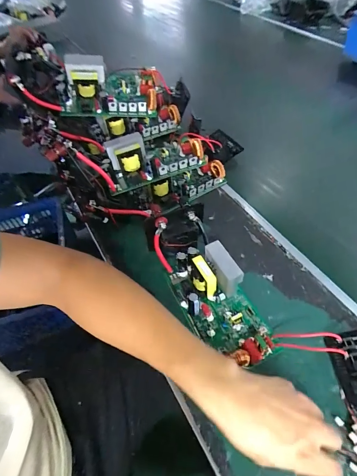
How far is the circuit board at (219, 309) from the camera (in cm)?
41.0
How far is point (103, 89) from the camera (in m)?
0.551
